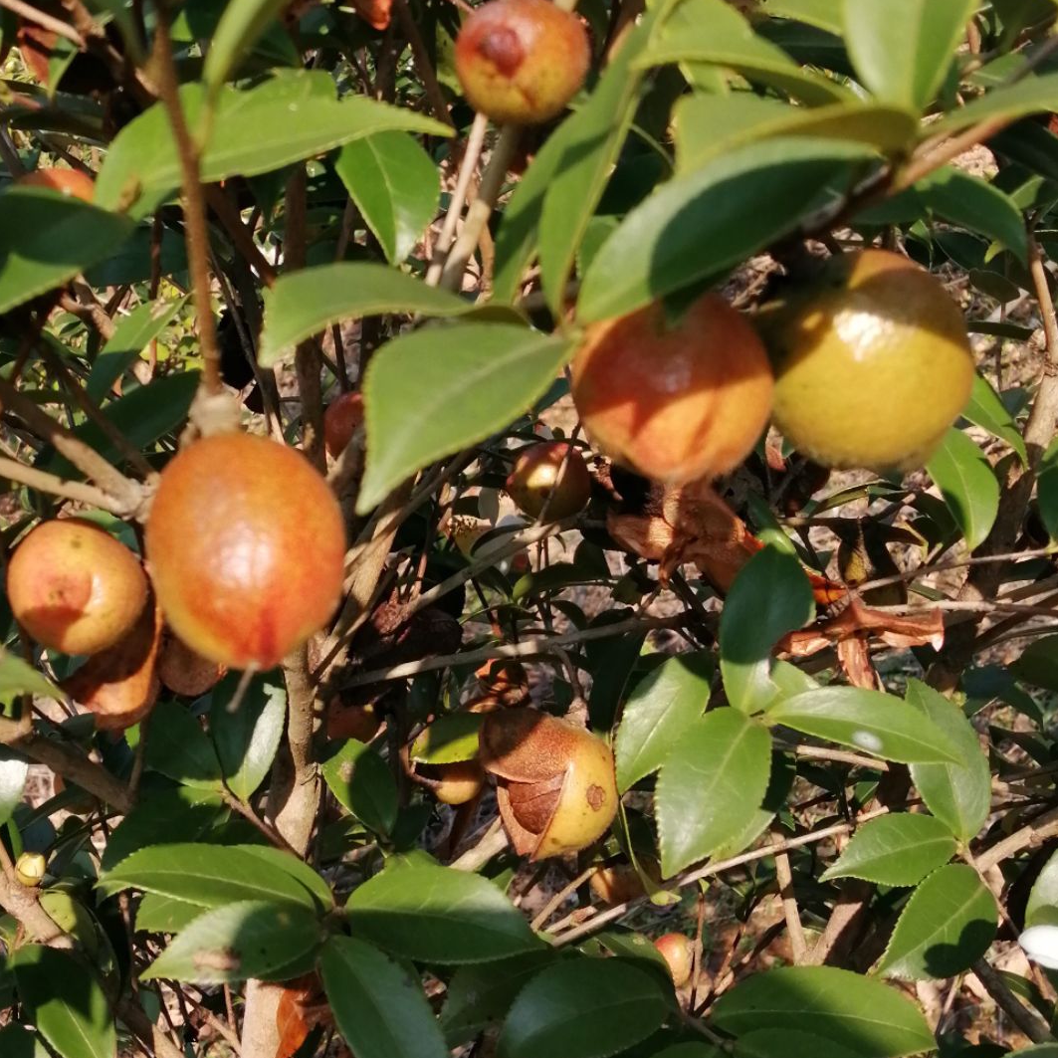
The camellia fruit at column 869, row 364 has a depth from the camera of 366mm.
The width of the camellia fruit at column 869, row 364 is 37mm.
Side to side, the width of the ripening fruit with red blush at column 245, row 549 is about 32mm.
